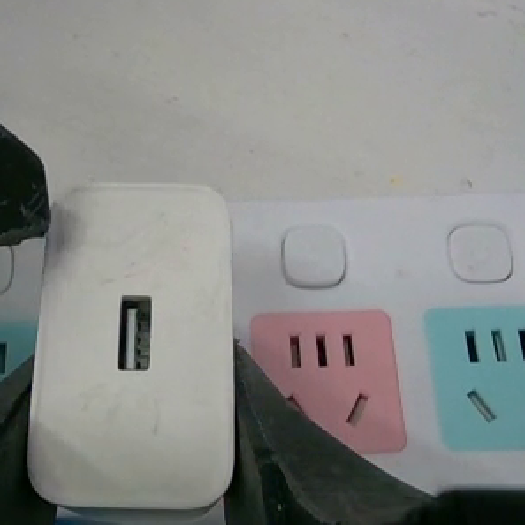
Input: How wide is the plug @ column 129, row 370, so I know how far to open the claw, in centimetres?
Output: 3.1 cm, roughly.
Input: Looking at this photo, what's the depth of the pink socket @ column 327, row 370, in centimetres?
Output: That's 17.0 cm.
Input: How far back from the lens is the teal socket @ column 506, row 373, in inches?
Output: Roughly 6.5 in.
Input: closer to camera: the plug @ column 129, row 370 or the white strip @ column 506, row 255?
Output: It looks like the plug is nearer.
